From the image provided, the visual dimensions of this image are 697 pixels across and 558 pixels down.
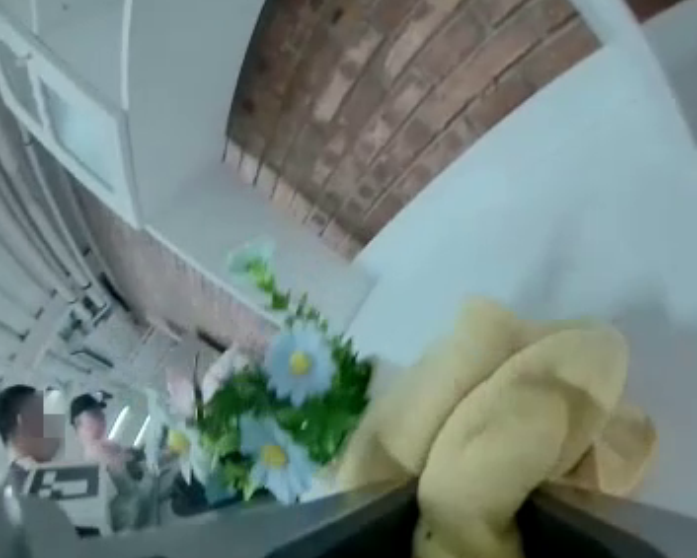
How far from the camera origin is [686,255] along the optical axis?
10.0 centimetres

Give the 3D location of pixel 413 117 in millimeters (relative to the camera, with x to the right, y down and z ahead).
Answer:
(104, -308, 539)

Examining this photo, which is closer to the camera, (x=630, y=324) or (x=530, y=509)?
(x=530, y=509)

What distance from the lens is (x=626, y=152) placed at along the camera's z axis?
0.199 metres

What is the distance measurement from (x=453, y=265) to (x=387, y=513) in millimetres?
382

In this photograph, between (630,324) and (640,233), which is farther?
(640,233)

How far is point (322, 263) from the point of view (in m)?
0.796

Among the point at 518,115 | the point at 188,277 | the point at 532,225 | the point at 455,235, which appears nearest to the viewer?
the point at 532,225

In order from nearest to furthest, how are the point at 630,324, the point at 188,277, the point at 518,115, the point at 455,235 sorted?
the point at 630,324
the point at 518,115
the point at 455,235
the point at 188,277

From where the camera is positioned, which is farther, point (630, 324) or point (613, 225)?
point (613, 225)

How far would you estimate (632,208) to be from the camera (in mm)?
160

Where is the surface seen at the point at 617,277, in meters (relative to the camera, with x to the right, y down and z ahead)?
(0.170, -0.008, 0.142)

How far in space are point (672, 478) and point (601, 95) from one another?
443 mm

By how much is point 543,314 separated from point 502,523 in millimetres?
165

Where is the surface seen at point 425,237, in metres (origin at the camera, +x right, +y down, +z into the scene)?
(0.156, -0.090, 0.619)

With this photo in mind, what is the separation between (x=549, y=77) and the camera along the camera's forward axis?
35.9 centimetres

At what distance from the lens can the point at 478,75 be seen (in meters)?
0.425

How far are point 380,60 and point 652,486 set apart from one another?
0.653 m

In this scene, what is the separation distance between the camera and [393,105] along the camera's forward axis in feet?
1.788

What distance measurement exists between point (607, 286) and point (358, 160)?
0.613 meters

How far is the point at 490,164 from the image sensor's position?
441 mm

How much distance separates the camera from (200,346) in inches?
102.95

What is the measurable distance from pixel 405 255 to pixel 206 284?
1376mm
